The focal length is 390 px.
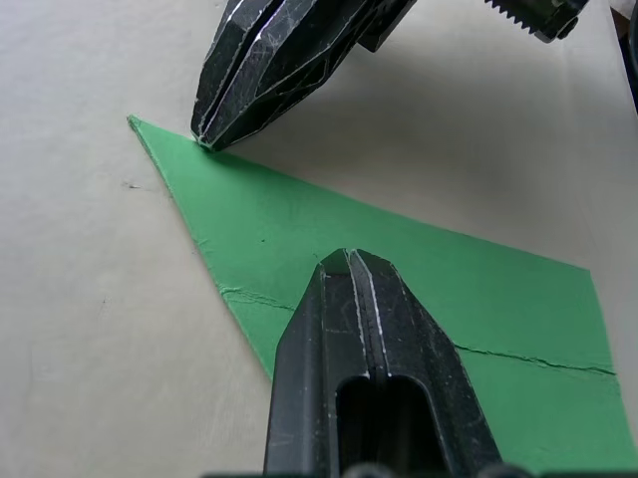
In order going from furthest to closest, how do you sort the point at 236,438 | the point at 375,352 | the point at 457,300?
the point at 457,300, the point at 236,438, the point at 375,352

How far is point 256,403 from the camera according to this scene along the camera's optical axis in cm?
8.7

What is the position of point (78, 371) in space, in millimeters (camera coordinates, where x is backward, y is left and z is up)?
(-78, 48, -27)

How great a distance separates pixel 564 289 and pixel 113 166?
0.142 m

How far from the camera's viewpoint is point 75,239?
0.285 feet

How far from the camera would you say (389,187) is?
123 millimetres

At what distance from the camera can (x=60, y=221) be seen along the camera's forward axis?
0.087m

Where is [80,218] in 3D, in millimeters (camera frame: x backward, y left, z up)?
(-89, 55, 4)

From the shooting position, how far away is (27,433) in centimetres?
7.1

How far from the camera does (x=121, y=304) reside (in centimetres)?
8.5

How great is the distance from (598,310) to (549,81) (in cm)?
12.1

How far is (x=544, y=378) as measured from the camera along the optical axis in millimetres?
111

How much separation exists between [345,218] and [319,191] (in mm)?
11

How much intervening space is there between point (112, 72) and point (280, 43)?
50 mm

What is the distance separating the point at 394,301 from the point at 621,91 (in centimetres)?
23.5

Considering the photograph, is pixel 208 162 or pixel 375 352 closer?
pixel 375 352

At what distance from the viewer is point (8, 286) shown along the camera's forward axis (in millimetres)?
79

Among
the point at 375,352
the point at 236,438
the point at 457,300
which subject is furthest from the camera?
the point at 457,300

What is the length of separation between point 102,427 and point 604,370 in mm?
139

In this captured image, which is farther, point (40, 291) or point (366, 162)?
point (366, 162)

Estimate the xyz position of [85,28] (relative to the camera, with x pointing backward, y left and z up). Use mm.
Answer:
(-110, 67, 60)

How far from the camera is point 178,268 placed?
0.090m
